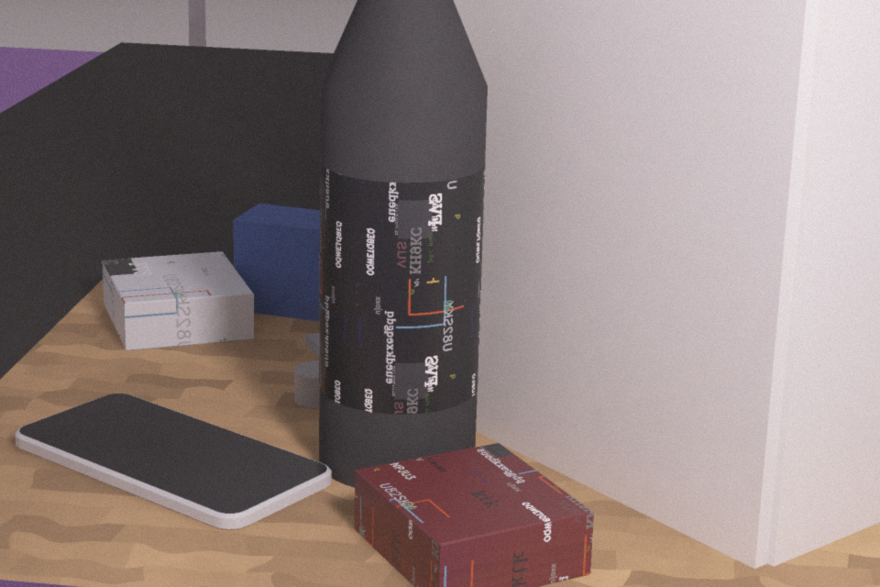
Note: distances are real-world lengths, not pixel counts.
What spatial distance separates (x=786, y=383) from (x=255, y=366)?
343 mm

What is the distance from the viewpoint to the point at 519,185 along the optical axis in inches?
33.07

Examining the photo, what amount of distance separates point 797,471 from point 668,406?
0.064 metres

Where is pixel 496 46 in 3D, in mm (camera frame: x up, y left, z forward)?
(116, -27, 835)

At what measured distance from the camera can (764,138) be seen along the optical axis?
2.351ft

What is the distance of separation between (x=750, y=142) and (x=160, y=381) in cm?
37.8

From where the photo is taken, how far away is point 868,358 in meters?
0.772

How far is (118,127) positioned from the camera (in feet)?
4.952

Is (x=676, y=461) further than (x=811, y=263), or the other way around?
(x=676, y=461)

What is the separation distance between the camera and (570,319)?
0.829 m

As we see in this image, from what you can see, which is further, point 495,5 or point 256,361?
point 256,361

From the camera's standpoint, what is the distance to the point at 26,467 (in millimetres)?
846

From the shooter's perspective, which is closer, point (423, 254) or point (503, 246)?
point (423, 254)

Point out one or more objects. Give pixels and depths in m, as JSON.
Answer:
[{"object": "phone", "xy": [175, 460], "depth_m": 0.837}, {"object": "block", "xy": [280, 260], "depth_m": 1.049}]

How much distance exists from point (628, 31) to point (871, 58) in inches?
4.19

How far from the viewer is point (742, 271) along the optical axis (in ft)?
2.425

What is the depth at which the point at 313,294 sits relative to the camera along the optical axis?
41.32 inches

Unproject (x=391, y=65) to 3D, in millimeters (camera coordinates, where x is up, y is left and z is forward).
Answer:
(99, 21, 771)
